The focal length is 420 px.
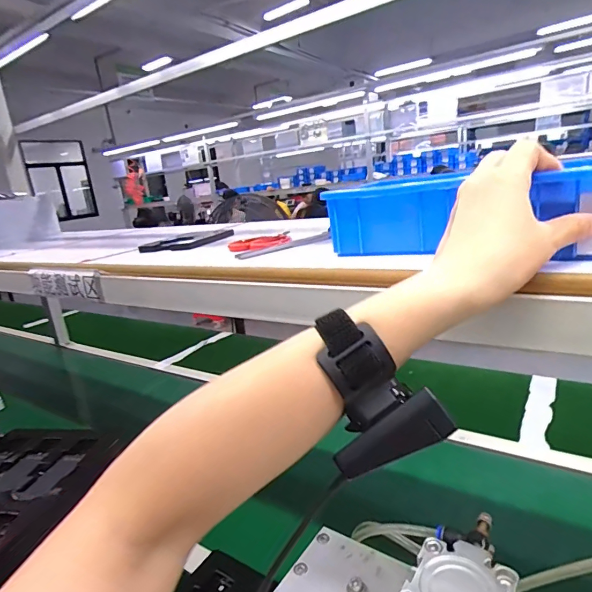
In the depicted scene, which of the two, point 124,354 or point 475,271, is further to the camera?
point 124,354

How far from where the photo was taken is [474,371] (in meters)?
1.076

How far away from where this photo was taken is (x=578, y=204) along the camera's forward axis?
11.49 inches

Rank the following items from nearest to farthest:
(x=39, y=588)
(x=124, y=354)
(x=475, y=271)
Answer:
1. (x=39, y=588)
2. (x=475, y=271)
3. (x=124, y=354)

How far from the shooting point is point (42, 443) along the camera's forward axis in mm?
705

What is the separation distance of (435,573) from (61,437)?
0.676m

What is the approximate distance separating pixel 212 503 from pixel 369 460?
0.293 ft

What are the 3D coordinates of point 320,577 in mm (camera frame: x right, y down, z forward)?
(17, 195, 293)

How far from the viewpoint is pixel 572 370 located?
5.050 feet

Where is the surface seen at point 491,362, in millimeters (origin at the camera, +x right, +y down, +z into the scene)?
(771, 263, 1671)

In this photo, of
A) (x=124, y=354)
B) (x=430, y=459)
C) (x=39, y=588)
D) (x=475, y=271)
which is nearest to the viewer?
(x=39, y=588)

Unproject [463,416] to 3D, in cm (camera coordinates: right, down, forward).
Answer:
(35.0, 25.3, 88.9)

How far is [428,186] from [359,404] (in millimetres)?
216

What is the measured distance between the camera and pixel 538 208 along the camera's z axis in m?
0.306

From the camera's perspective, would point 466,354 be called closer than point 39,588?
No

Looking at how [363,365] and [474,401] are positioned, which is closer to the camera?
[363,365]

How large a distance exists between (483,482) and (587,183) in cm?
56.9

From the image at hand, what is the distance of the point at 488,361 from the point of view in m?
1.680

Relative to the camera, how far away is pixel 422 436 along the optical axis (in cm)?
24.1

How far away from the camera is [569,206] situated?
296mm

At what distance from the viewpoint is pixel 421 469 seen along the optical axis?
72.1 cm

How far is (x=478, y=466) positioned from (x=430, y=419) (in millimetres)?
554

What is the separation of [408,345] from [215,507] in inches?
5.55
